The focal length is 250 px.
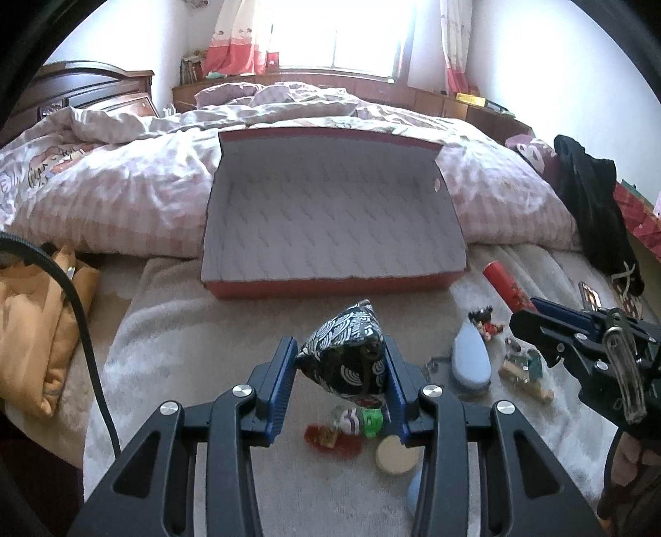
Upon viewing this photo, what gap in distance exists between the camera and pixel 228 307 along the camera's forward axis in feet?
0.789

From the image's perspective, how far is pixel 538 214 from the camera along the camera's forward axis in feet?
1.208

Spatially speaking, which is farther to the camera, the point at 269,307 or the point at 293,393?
the point at 269,307

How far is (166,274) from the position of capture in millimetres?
264

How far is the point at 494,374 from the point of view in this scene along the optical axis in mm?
201

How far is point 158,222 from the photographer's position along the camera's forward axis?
0.256m

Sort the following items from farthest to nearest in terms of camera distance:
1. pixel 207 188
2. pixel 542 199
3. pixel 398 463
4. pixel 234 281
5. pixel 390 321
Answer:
pixel 542 199, pixel 207 188, pixel 390 321, pixel 234 281, pixel 398 463

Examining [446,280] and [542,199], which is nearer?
[446,280]

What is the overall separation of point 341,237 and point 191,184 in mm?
221

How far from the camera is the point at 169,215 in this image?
26.3cm

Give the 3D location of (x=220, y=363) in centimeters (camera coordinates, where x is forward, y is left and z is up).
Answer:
(19.6, 10.1, -7.6)

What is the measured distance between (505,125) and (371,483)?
2652 mm

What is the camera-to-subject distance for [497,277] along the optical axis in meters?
0.139

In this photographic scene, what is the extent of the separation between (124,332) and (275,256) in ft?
0.644

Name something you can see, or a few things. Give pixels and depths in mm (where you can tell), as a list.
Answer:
- beige blanket [186, 351]: 199 mm
- red trinket [331, 438]: 146 mm
- orange garment [46, 322]
- lighter [506, 289]: 134 mm
- dark pyramid-shaped pouch [345, 351]: 90 mm
- round wooden disc [397, 455]: 141 mm

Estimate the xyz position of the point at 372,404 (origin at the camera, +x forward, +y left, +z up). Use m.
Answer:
(0.103, -0.016, -0.057)

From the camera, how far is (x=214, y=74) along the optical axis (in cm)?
151.6

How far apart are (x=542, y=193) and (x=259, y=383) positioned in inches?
24.75
